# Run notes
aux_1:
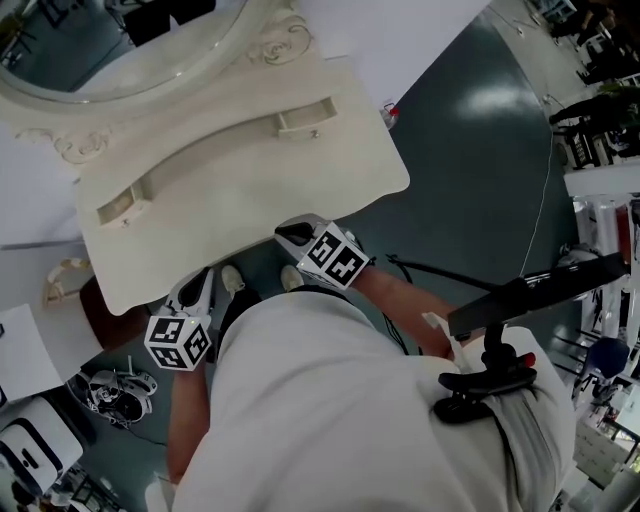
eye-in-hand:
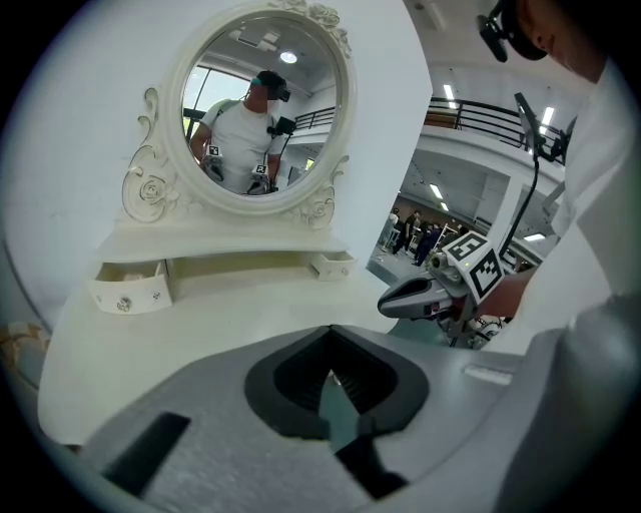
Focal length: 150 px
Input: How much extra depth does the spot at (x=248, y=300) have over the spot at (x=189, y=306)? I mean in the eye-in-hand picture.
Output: 3.5 inches
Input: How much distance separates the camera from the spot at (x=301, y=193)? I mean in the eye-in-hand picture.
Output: 20.5 inches
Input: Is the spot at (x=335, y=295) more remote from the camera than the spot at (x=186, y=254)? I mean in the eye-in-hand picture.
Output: yes
